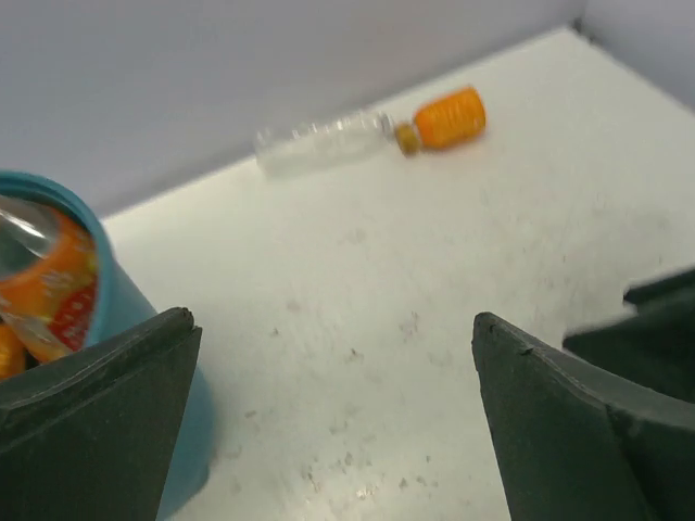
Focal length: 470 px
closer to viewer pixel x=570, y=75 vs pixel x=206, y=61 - Pixel x=206, y=61.
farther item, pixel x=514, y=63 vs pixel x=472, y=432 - Pixel x=514, y=63.
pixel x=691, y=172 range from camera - 60 centimetres.
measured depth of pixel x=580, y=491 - 8 centimetres.
